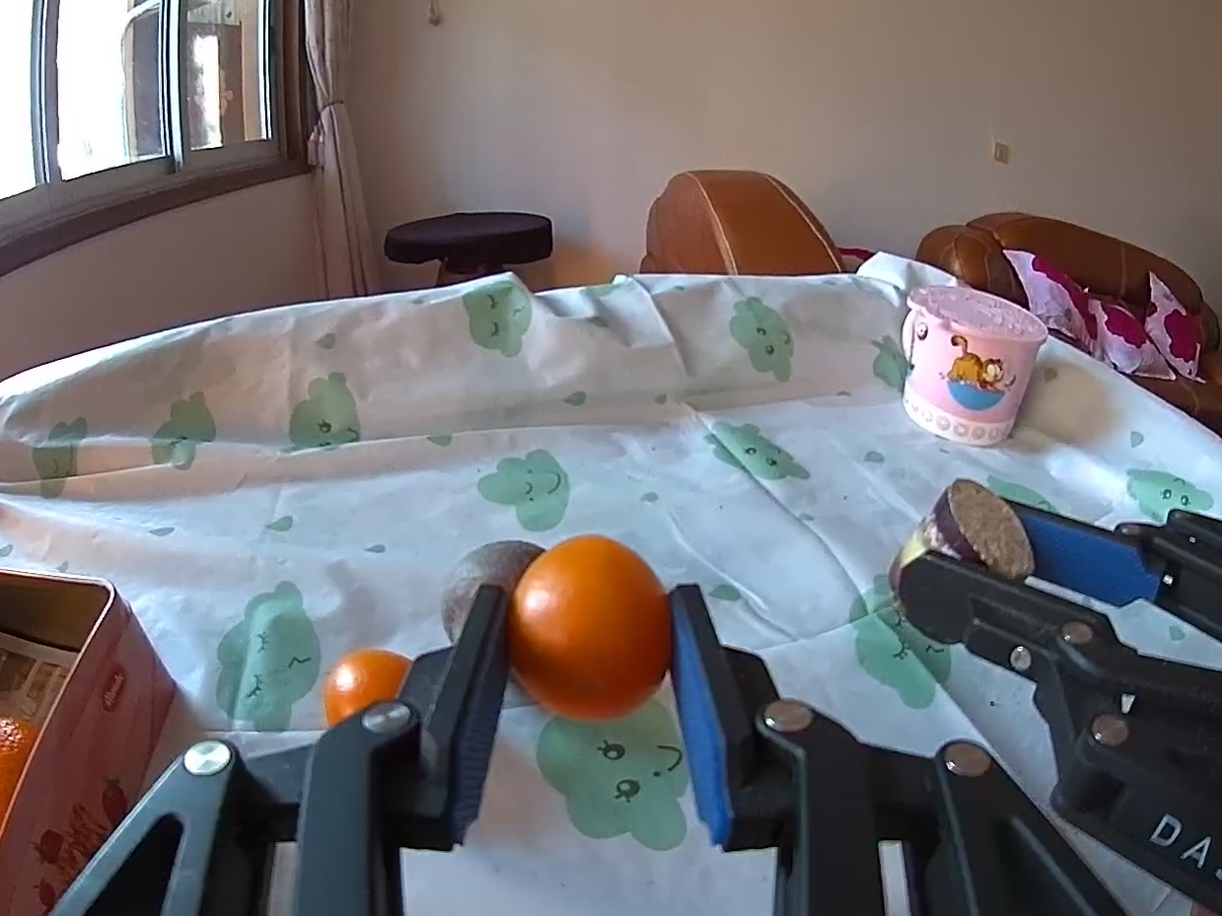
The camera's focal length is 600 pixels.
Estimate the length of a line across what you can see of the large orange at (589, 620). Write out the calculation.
True size ≈ 3.7 cm
Edges: (589, 535), (589, 720)
Size in pixels = 720 - 535 = 185 px
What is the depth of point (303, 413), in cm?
32.5
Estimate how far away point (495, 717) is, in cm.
9.6
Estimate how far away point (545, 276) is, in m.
2.429
